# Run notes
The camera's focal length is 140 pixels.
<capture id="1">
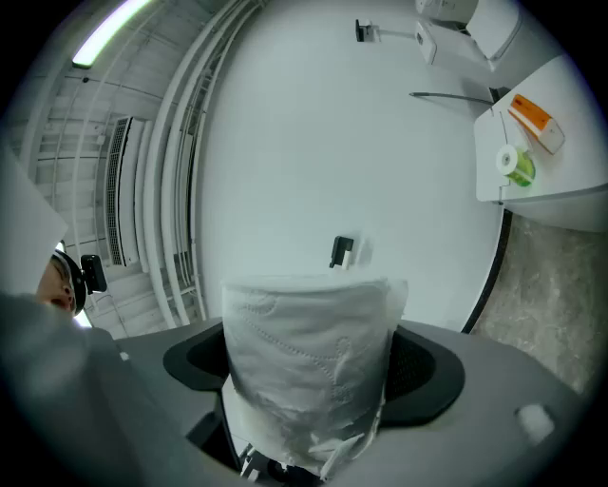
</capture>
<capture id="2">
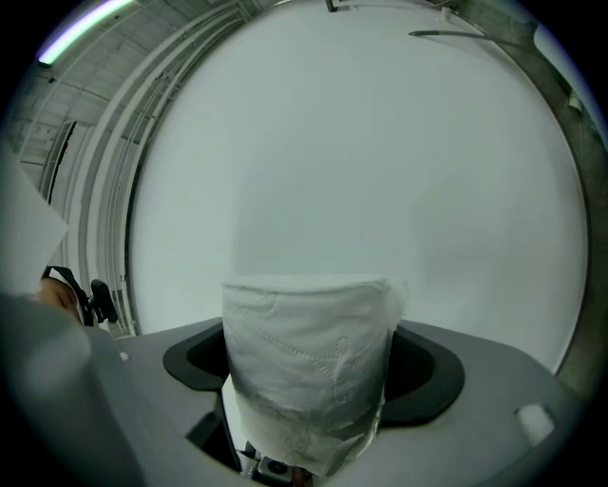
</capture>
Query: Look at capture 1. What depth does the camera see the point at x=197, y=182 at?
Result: About 115.6cm.
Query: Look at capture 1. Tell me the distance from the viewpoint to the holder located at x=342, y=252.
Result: The holder located at x=342, y=252 sits about 75.3cm away.
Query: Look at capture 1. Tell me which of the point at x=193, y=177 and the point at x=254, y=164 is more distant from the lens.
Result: That's the point at x=193, y=177.
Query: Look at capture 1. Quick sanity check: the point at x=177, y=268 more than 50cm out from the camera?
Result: yep
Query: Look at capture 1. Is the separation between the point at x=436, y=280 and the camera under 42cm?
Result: nope
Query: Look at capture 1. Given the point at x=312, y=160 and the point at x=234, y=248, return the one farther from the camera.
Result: Probably the point at x=234, y=248.
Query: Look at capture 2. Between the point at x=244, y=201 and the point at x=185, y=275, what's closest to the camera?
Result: Going with the point at x=244, y=201.
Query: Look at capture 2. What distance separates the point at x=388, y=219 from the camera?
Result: The camera is 17.8cm from the point at x=388, y=219.
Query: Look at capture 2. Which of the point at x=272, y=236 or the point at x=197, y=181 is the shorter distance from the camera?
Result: The point at x=272, y=236 is in front.
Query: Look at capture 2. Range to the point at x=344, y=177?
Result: Close to 19.1cm.
